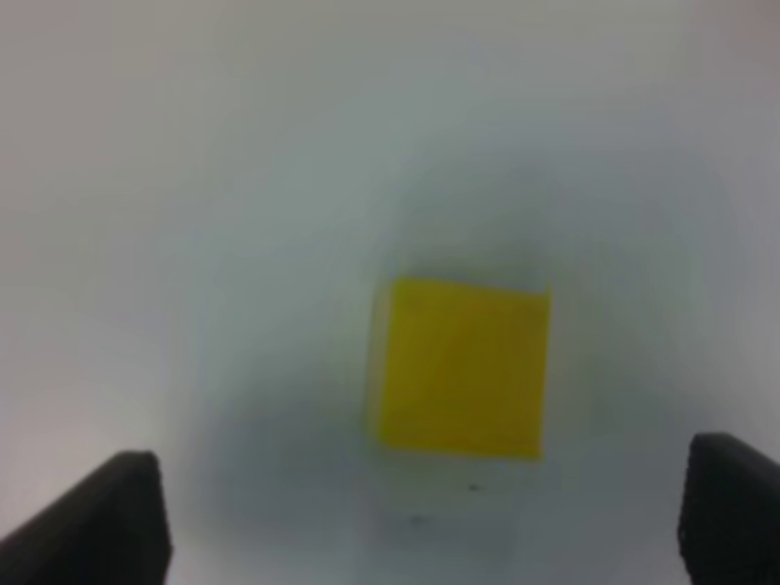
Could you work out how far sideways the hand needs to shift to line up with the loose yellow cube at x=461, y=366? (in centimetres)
1.2 centimetres to the right

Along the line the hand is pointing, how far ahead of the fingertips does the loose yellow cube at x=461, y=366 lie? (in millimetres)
roughly 49 millimetres

